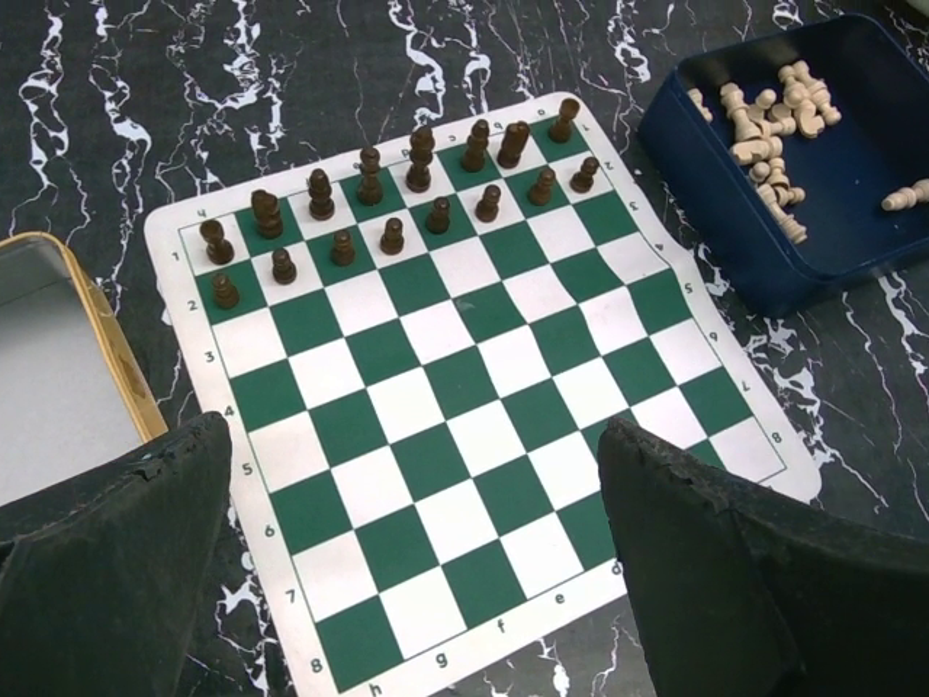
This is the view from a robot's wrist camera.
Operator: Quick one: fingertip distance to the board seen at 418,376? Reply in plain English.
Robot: approx 23.7 cm
